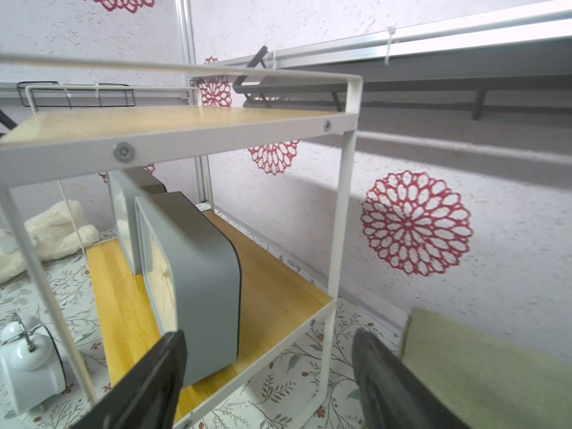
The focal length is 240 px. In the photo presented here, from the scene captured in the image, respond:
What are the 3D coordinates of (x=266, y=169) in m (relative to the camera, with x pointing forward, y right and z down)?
(0.654, -0.056, -0.117)

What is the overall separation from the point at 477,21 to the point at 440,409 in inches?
14.15

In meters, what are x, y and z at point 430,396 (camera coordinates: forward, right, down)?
(0.069, 0.039, 0.046)

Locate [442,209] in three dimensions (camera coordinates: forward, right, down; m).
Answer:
(0.383, 0.236, -0.008)

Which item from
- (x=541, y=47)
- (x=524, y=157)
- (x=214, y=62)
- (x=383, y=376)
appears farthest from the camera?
(x=214, y=62)

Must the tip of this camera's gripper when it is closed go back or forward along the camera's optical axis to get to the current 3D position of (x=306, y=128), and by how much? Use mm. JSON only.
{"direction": "forward", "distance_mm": 63}

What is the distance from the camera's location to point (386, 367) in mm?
79

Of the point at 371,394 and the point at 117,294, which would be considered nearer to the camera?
the point at 371,394

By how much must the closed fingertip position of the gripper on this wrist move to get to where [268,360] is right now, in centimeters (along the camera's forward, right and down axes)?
(11.2, -0.9, 6.8)

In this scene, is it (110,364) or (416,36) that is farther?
(416,36)

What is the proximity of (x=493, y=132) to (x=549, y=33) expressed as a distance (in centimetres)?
10.1

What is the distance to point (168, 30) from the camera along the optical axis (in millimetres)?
714

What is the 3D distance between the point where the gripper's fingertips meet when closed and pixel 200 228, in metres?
0.104

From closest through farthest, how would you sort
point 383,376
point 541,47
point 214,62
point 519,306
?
1. point 383,376
2. point 541,47
3. point 519,306
4. point 214,62

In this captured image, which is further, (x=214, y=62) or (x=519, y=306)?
(x=214, y=62)

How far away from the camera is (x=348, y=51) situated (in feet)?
1.246

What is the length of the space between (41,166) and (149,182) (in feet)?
0.659

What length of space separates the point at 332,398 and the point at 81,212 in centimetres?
67.1

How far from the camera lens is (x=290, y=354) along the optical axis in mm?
385

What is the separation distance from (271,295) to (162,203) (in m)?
0.142

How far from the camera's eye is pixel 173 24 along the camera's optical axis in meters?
0.718

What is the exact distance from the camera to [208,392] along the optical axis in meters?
0.175

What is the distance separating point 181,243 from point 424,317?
0.355 m

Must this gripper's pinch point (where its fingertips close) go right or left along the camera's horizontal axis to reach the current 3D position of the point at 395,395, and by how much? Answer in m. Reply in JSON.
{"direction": "right", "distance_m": 0.038}

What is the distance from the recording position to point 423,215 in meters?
0.403

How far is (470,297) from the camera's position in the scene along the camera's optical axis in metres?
0.386

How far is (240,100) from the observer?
656 mm
